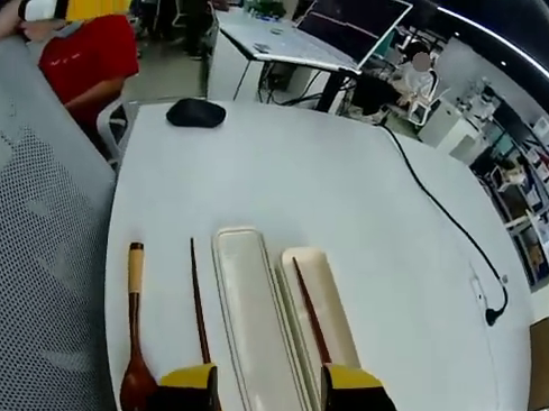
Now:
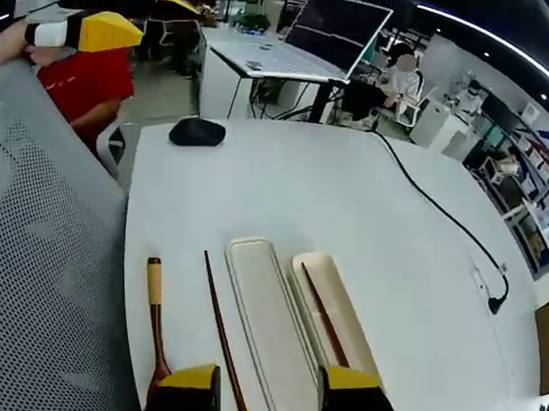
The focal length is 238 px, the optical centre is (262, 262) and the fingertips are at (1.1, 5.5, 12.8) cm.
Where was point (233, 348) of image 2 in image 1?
[211, 343]
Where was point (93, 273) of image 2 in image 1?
[80, 254]
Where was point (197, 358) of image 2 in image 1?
[173, 351]
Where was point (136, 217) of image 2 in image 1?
[124, 200]
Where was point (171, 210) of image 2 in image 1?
[160, 193]
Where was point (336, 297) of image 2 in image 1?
[326, 296]
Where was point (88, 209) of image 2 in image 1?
[78, 191]
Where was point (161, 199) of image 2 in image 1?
[151, 181]
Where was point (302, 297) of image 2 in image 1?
[290, 294]
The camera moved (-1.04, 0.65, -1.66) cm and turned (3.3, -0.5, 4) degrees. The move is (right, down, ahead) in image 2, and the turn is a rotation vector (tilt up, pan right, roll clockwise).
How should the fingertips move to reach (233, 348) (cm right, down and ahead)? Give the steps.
In image 1: (211, 343)
Lens distortion: small
With the camera's turn undone = (211, 343) rotated by (-3.3, 0.5, -4) degrees = (218, 362)
Parallax in x = 218 - 233 = -15 px
Pixels from centre = 218 - 262 = -44 px
Depth = (focal length * move right - pixels from centre * move ahead) / parallax = (238 * (-1.04) - (-44) * (-1.66)) / (-15) = (-247.52 - 73.04) / (-15) = -320.56 / (-15) = 21.4 cm
Right of the camera: about -2.8 cm
Down from the camera: about 8.1 cm
Offset = (right, down, depth) - fingertips = (-2.8, 8.1, 21.4) - (1.1, 5.5, 12.8) = (-3.9, 2.6, 8.6) cm
Is that point where the fingertips would close? no
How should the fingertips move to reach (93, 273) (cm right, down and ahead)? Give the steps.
In image 1: (80, 254)
Lens distortion: too large to triangulate
Depth: about 20.7 cm
Right of the camera: about -18.0 cm
Down from the camera: about 1.2 cm
Offset = (right, down, depth) - fingertips = (-18.0, 1.2, 20.7) - (1.1, 5.5, 12.8) = (-19.1, -4.3, 7.9) cm
Is that point where the fingertips would close? no
